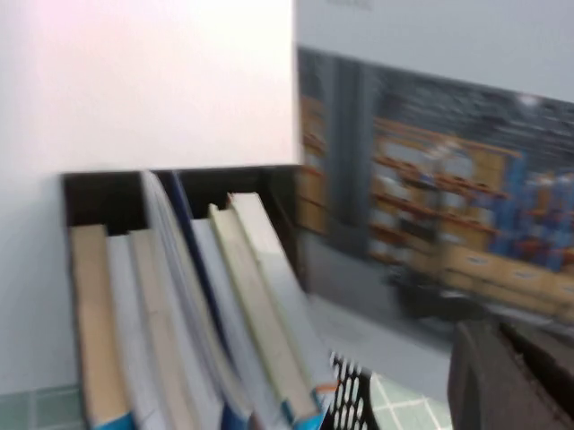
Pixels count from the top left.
Range to the book at column 280, row 279?
=> That's 38.7 centimetres.
Point column 245, row 356 and point column 57, row 146: which is further from the camera?
=> Point column 57, row 146, it's more distant.
is point column 454, row 376 closer than 20 centimetres to the camera
(yes/no)
=> yes
What distance is point column 47, row 409 from the camera at?
=> Approximately 58.9 centimetres.
Which sits closer to the camera, point column 112, row 296 or point column 457, row 375, in this frame?
=> Closer: point column 457, row 375
Report the depth value at point column 283, row 116.
=> Point column 283, row 116 sits about 48.1 centimetres away.
